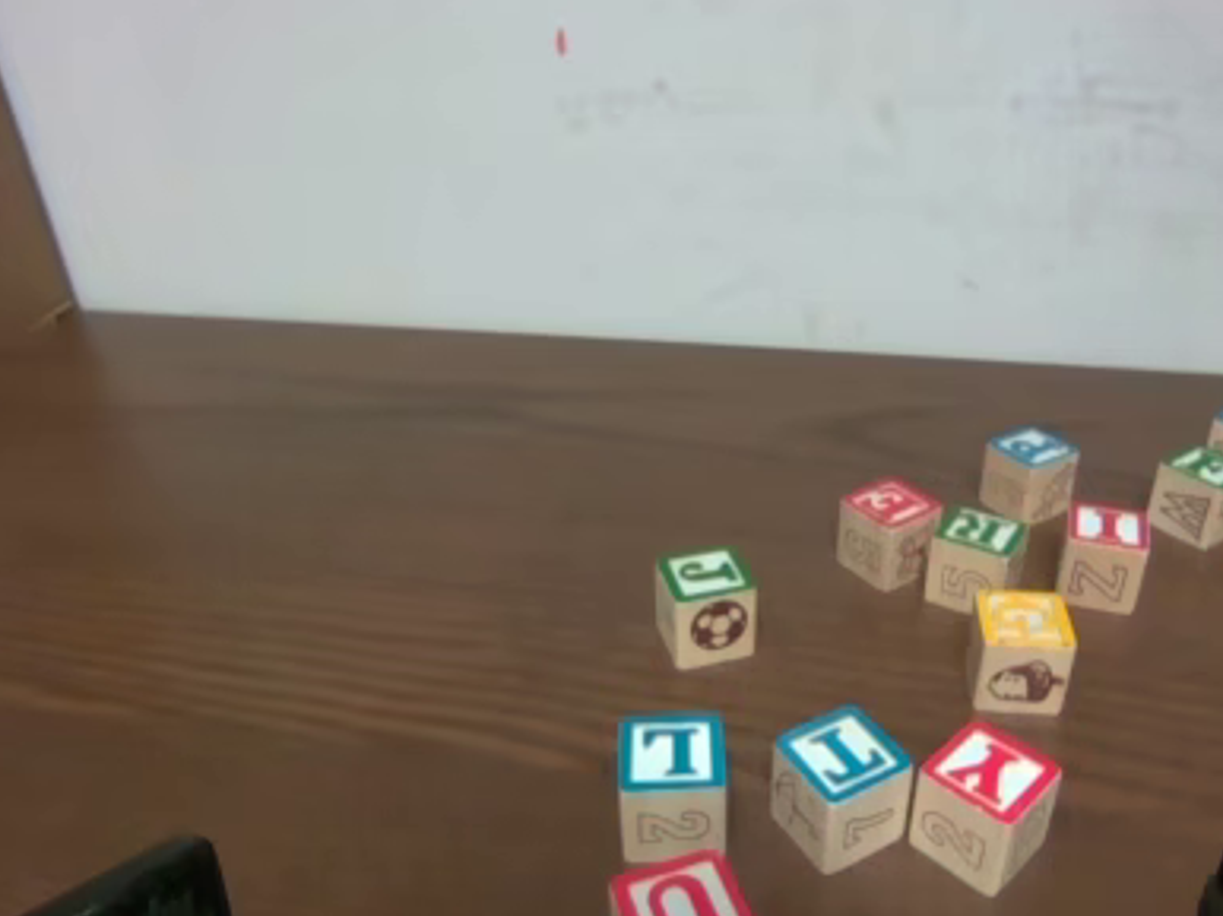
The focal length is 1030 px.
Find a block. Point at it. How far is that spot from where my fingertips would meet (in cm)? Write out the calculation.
Where the fingertips would meet: at (696, 898), depth ≈ 9.5 cm
Block: at (986, 800), depth ≈ 28.0 cm
Forward = object depth - fingertip depth = 28.0 - 9.5 = 18.5 cm
Right of the fingertips ≈ 7.7 cm
Down from the fingertips ≈ 3.9 cm
Distance = sqrt(forward^2 + right^2 + down^2) = sqrt(18.5^2 + 7.7^2 + 3.9^2) = 20.4 cm
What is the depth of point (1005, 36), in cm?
51.9
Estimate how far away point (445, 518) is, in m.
0.462
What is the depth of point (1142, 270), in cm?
56.8
